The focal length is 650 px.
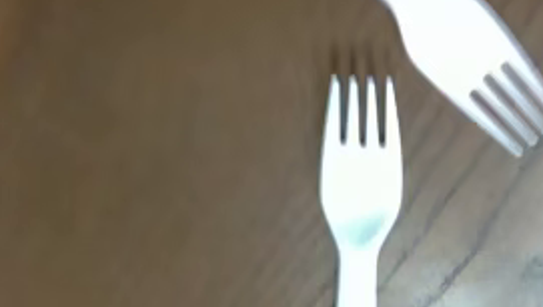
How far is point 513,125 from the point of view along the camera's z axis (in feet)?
0.631

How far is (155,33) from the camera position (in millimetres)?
209

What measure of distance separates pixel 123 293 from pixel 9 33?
0.097 meters

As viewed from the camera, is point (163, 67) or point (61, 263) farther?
point (61, 263)

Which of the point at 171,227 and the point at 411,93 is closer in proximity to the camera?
the point at 411,93

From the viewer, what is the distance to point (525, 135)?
0.192 m

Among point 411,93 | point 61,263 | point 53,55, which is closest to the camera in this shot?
point 411,93

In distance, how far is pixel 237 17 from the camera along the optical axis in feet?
0.662

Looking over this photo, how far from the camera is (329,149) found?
20.6cm

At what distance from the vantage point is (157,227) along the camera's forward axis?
229mm

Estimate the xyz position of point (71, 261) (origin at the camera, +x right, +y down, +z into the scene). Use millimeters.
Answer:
(-71, 39, 240)

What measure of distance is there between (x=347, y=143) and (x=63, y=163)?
98 mm

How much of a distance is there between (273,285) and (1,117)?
108mm

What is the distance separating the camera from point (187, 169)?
0.220 metres

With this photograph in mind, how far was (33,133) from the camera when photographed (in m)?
0.229

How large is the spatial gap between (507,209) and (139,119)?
12.3cm

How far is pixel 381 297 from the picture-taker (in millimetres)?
219

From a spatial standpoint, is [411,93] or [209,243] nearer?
[411,93]

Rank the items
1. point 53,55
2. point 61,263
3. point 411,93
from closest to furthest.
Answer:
point 411,93, point 53,55, point 61,263

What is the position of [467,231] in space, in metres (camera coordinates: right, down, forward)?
(0.064, 0.025, 0.205)

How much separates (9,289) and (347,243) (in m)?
0.128

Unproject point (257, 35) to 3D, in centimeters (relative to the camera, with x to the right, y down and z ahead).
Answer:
(-0.4, -3.6, 20.2)

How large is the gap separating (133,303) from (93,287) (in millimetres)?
16
